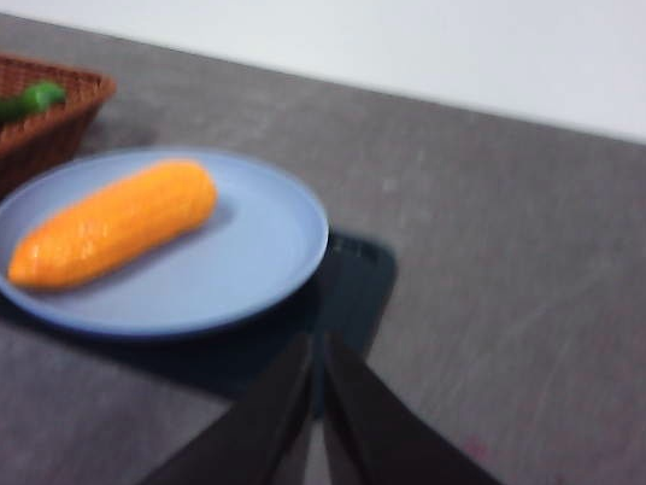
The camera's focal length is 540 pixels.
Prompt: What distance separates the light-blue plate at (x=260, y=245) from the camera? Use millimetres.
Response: 363

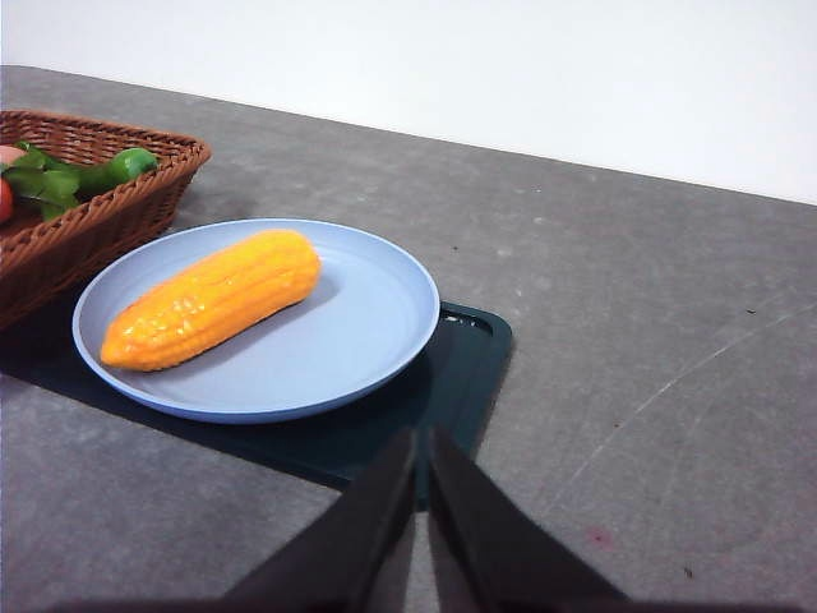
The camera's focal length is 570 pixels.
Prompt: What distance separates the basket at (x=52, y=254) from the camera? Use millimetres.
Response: 328

